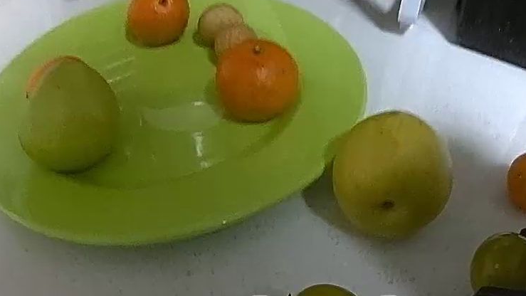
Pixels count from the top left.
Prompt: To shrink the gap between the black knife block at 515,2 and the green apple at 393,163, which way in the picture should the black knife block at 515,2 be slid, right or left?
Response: left

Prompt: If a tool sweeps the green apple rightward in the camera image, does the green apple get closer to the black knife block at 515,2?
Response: yes

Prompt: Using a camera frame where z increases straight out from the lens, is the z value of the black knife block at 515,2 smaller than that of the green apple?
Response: no

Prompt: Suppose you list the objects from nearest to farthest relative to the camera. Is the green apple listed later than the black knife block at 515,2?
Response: no

